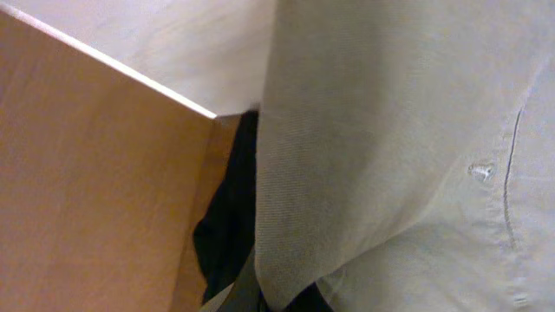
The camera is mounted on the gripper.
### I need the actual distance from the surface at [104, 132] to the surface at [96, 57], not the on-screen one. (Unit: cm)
9.5 centimeters

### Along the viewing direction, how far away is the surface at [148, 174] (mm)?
410 millimeters

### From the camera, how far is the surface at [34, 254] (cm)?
30.5 centimeters

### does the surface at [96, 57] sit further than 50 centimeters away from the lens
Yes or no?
no

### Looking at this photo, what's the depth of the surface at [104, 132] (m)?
0.364 meters

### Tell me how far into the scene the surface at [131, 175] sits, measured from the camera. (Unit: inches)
15.4 inches

